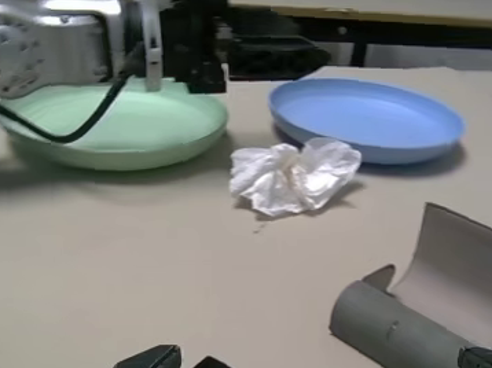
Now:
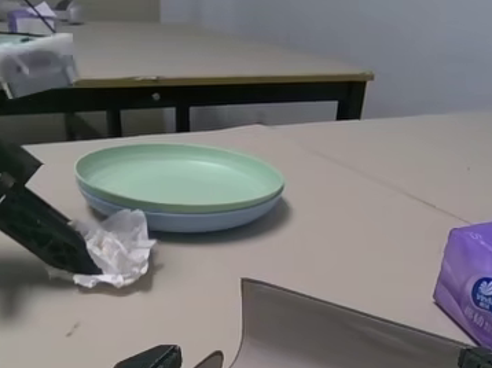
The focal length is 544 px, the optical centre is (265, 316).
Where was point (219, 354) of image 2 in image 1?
[391, 268]
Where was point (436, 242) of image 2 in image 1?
out of view
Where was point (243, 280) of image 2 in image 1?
[428, 205]
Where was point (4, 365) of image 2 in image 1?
[204, 247]
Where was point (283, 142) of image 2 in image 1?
[470, 87]
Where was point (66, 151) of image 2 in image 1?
hidden
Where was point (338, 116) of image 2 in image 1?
out of view
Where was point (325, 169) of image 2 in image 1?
out of view
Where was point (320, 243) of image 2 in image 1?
out of view
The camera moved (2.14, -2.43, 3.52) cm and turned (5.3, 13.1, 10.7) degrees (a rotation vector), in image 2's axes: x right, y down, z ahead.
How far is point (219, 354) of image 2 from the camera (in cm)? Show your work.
In image 1: (391, 268)
Lens distortion: small
Without the rotation = (391, 268) rotated by (-5.3, -13.1, -10.7) degrees = (259, 308)
Parallax in y = 308 − 354 = -46 px
Pixels from centre = 308 − 316 = -8 px
Depth = (focal length × move down − pixels from centre × move ahead) ÷ parallax = (544 × (-2.43) − (-8) × 3.52) ÷ (-46) = (-1321.92 − (-28.16)) ÷ (-46) = -1293.76 ÷ (-46) = 28.1 cm
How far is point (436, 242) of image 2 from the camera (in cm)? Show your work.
In image 1: out of view, so can't triangulate
Depth by eye ≈ 49.5 cm
